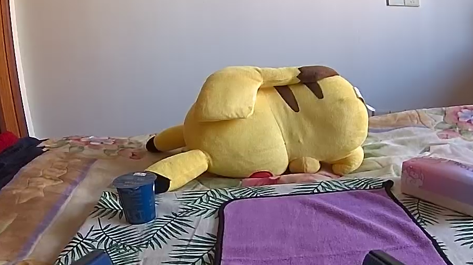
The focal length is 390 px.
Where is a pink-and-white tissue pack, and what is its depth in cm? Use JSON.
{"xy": [466, 189], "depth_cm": 50.1}
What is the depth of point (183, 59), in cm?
169.2
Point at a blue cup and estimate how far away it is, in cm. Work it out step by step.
Location: (136, 187)
Endpoints: (134, 172), (134, 223)
Size in pixels = 223 − 172 = 51 px
Physical size ≈ 7.7 cm
Depth = focal length × physical size / size in pixels = 390 × 7.7 / 51 = 58.9 cm
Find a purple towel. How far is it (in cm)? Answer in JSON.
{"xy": [295, 250], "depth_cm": 46.6}
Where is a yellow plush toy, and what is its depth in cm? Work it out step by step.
Location: (251, 119)
Endpoints: (251, 67), (261, 170)
Size in pixels = √((261 − 251)² + (170 − 67)²) = 103 px
Physical size ≈ 20.6 cm
Depth = focal length × physical size / size in pixels = 390 × 20.6 / 103 = 78.0 cm
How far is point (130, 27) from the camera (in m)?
1.643
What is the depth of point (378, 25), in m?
1.613
